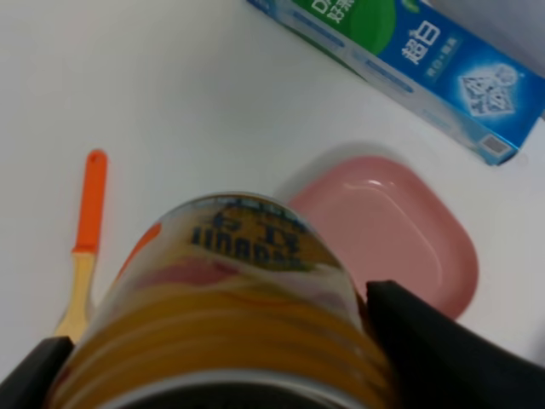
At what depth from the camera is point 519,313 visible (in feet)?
1.074

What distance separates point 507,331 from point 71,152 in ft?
0.994

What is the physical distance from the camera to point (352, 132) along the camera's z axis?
349 millimetres

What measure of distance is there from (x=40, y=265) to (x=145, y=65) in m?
0.150

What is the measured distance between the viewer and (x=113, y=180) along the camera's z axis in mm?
338

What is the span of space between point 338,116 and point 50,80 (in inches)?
7.79

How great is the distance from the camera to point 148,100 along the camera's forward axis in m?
0.350

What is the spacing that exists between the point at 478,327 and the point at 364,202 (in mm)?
105

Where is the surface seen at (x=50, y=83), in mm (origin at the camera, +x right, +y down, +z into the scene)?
(-149, -84, 353)

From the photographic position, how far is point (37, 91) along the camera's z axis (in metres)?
0.351

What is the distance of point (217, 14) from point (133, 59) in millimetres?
67

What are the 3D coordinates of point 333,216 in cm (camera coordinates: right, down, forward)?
(4.2, 0.6, 34.2)

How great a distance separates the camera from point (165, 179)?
33.8 cm

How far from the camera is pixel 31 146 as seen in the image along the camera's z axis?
0.343 metres

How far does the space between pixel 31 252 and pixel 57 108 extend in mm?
98

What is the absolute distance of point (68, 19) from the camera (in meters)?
0.363

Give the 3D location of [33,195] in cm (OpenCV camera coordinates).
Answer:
(-15.4, -0.8, 33.6)

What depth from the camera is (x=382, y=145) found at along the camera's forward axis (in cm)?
34.7
